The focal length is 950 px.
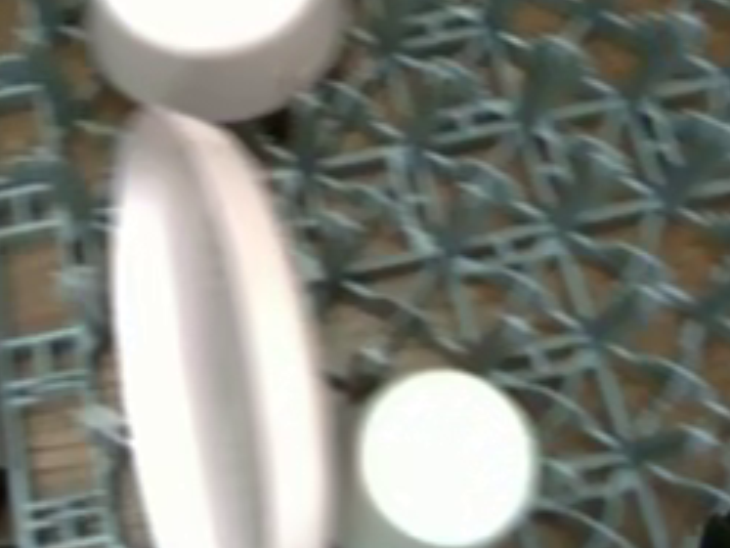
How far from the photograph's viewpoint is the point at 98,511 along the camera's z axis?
1.308 feet

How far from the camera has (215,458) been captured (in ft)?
0.996

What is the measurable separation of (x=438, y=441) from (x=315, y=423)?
85 millimetres

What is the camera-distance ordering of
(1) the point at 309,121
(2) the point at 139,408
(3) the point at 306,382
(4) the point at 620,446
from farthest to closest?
(4) the point at 620,446 → (1) the point at 309,121 → (2) the point at 139,408 → (3) the point at 306,382

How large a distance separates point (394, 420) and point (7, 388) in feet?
0.615

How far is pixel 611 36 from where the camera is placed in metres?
0.482

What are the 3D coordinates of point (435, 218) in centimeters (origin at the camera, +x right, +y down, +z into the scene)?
(3.1, -2.6, 44.4)

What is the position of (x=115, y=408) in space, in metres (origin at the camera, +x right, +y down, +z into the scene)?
(-0.111, 0.060, 0.419)

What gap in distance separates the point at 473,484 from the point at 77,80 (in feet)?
0.911

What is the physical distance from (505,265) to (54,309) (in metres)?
0.208

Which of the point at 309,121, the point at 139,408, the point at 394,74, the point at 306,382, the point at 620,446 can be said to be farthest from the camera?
the point at 394,74

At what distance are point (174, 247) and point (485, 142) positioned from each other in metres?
0.211

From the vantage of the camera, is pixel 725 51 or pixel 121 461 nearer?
pixel 121 461

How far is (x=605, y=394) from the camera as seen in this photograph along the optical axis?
0.432 meters

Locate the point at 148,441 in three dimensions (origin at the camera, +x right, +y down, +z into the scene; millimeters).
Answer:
(-71, 54, 310)

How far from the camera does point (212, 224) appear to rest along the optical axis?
0.265 meters

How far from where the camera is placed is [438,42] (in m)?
0.468

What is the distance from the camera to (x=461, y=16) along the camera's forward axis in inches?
18.61

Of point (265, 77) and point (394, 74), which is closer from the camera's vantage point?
point (265, 77)

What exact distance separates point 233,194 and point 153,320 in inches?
2.57

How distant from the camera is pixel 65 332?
1.361ft

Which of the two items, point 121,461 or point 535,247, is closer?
point 121,461

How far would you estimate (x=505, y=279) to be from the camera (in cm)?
43.9
